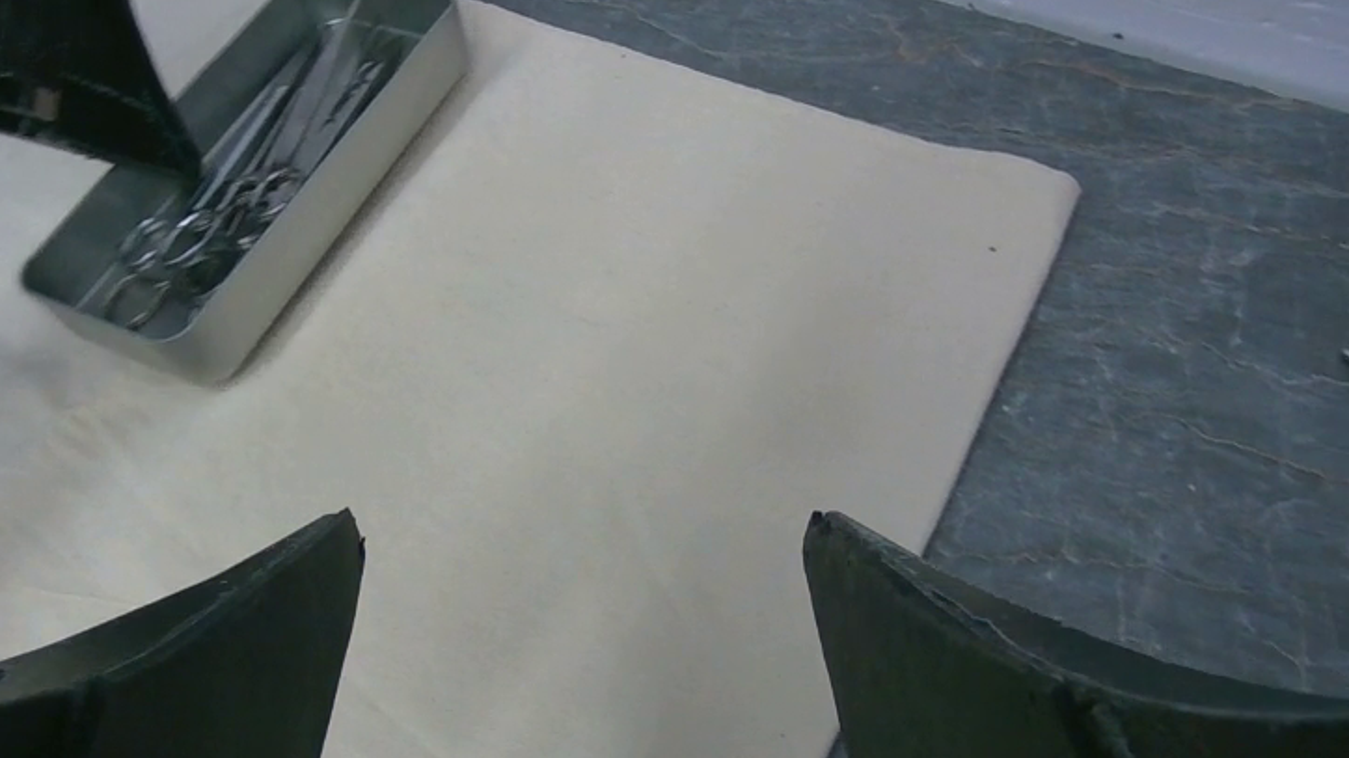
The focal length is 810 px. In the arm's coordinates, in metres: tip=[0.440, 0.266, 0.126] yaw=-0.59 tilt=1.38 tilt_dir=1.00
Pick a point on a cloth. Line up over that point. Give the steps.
Cloth: pixel (643, 339)
Spot straight below the gripper: (622, 661)
Offset right in the picture ≈ 0.011 m
Offset up in the picture ≈ 0.115 m
Picture right, in the arm's axes = (cos(yaw), sin(yaw)) = (cos(-0.59), sin(-0.59)) = (0.831, -0.556)
Picture up, in the arm's axes = (-sin(yaw), cos(yaw)) = (0.556, 0.831)
Move = offset right × picture right + offset up × picture up = 0.011 × (0.831, -0.556) + 0.115 × (0.556, 0.831) = (0.073, 0.089) m
New position = tip + move = (0.440, 0.266) + (0.073, 0.089) = (0.513, 0.355) m
Length of the move = √(0.073² + 0.089²) = 0.115 m
Lined up already (within 0.02 m)? 0.115 ≥ 0.02, so no
